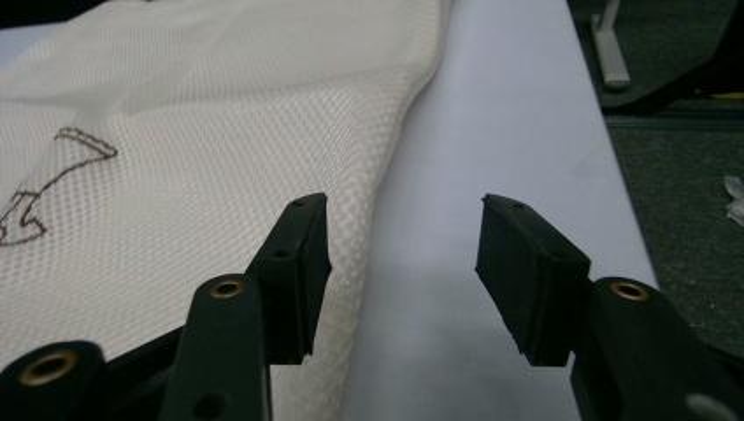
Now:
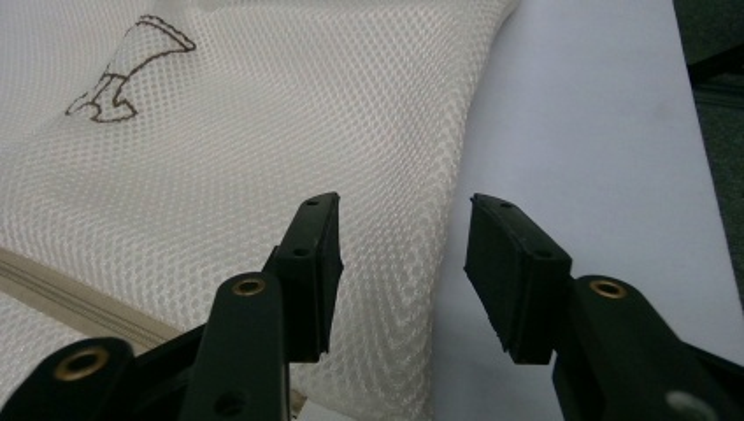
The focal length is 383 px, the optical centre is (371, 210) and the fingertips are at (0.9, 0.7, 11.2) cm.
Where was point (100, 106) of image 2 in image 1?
[6, 228]
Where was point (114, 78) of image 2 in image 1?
[25, 196]
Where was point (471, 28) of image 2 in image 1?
[371, 110]
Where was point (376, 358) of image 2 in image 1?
out of view
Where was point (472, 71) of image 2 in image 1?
[377, 147]
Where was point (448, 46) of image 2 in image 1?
[350, 129]
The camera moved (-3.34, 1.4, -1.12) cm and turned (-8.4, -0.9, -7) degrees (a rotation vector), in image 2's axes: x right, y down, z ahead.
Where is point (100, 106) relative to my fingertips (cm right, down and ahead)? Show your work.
Match in image 1: (6, 228)
Lens distortion: small
Corrected for the turn = (6, 228) rotated by (8.4, 0.9, 7) degrees = (17, 128)
Disparity in x = 17 - 100 = -83 px
Pixels from centre = 17 - 371 = -354 px
Depth = (focal length * move right - pixels from centre * move ahead) / disparity = (383 * (-3.34) - (-354) * (-1.12)) / (-83) = (-1279.22 - 396.48) / (-83) = -1675.7 / (-83) = 20.2 cm
Right of the camera ≈ -14.4 cm
Down from the camera ≈ -5.6 cm
From the fingertips = (right, down, depth) - fingertips = (-14.4, -5.6, 20.2) - (0.9, 0.7, 11.2) = (-15.3, -6.3, 9.0) cm
Between the fingers? no
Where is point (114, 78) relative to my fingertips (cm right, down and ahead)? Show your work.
Match in image 1: (25, 196)
Lens distortion: small
Corrected for the turn = (25, 196) rotated by (8.4, 0.9, 7) degrees = (35, 97)
Disparity in x = 35 - 114 = -79 px
Pixels from centre = 35 - 371 = -336 px
Depth = (focal length * move right - pixels from centre * move ahead) / disparity = (383 * (-3.34) - (-336) * (-1.12)) / (-79) = (-1279.22 - 376.32) / (-79) = -1655.54 / (-79) = 21.0 cm
Right of the camera = (x - centre x) * depth / focal length = (114 - 371) * 21.0 / 383 = -14.1 cm
Down from the camera = (y - centre y) * depth / focal length = (78 - 210) * 21.0 / 383 = -7.2 cm
From the fingertips = (right, down, depth) - fingertips = (-14.1, -7.2, 21.0) - (0.9, 0.7, 11.2) = (-15.0, -7.9, 9.8) cm
Between the fingers? no
